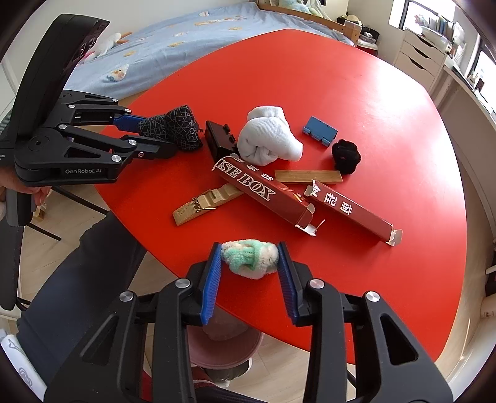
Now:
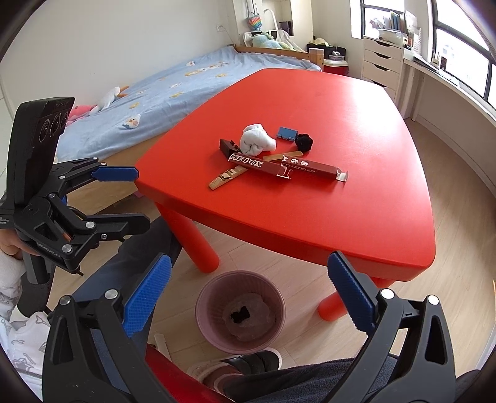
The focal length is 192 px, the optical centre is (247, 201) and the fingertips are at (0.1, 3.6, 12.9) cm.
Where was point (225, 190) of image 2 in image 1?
[199, 230]
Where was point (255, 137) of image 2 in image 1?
[269, 136]
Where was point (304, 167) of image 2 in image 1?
[344, 218]
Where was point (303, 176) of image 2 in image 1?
[335, 227]
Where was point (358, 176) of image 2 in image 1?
[411, 238]
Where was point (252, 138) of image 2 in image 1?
[261, 137]
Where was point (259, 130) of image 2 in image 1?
[277, 123]
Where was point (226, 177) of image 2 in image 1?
[203, 206]
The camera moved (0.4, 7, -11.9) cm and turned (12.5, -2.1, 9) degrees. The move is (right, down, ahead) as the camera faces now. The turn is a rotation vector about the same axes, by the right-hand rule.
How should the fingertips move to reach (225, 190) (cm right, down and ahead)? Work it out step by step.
In image 1: (199, 230)
Lens distortion: small
With the camera's turn undone = (199, 230) rotated by (-12.5, 2.1, -9) degrees = (212, 282)
Parallax in y = 282 - 190 = 92 px
Pixels from centre = 282 - 201 = 81 px
Depth = (focal length · move down - pixels from centre · move ahead) / parallax = (192 · 7 - 81 · (-11.9)) / 92 = (1344 - (-963.9)) / 92 = 2307.9 / 92 = 25.1 cm
Right of the camera = (x - centre x) · depth / focal length = (225 - 247) · 25.1 / 192 = -2.9 cm
Down from the camera = (y - centre y) · depth / focal length = (190 - 201) · 25.1 / 192 = -1.4 cm
Offset = (right, down, depth) - fingertips = (-2.9, -1.4, 25.1) - (0.1, 3.6, 12.9) = (-3.0, -5.0, 12.2) cm
Between the fingers? no
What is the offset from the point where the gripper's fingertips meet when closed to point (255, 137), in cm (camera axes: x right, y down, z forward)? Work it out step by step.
In image 1: (269, 136)
Lens distortion: small
With the camera's turn undone = (269, 136) rotated by (-12.5, 2.1, -9) degrees = (268, 177)
Parallax in y = 177 - 137 = 40 px
Pixels from centre = 177 - 201 = -24 px
Depth = (focal length · move down - pixels from centre · move ahead) / parallax = (192 · 7 - (-24) · (-11.9)) / 40 = (1344 - 285.6) / 40 = 1058.4 / 40 = 26.5 cm
Right of the camera ≈ 1.2 cm
Down from the camera ≈ -9.2 cm
Offset = (right, down, depth) - fingertips = (1.2, -9.2, 26.5) - (0.1, 3.6, 12.9) = (1.1, -12.8, 13.6) cm
Between the fingers? no
